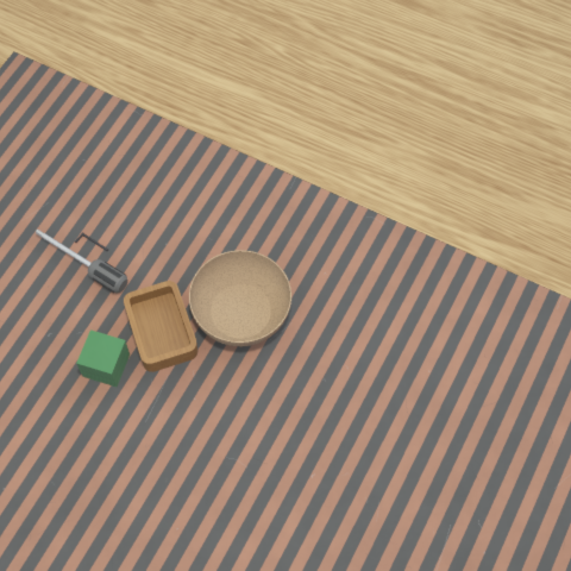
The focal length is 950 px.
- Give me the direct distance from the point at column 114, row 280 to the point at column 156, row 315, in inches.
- 2.4 inches
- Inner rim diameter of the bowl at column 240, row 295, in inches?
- 4.3 inches
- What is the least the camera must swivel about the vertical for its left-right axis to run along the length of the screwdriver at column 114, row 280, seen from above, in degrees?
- 33 deg
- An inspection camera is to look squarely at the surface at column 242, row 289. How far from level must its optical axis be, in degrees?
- 88 deg
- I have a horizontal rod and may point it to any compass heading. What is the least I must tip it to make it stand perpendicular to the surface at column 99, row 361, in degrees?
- 90 deg
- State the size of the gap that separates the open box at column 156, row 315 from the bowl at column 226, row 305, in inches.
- 0.3 inches
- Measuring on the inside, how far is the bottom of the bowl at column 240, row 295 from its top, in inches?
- 1.6 inches
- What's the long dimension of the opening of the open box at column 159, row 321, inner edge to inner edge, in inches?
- 3.0 inches
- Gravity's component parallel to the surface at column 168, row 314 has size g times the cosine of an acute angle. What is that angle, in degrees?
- 90 deg
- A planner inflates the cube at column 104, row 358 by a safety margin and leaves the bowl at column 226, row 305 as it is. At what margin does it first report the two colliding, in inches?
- 3.0 inches
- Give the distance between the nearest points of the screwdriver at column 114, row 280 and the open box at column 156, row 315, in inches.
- 0.6 inches
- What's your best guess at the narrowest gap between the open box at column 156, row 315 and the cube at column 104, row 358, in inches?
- 0.4 inches
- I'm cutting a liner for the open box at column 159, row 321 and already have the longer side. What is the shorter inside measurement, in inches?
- 2.0 inches
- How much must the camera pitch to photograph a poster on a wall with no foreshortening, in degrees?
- 64 deg
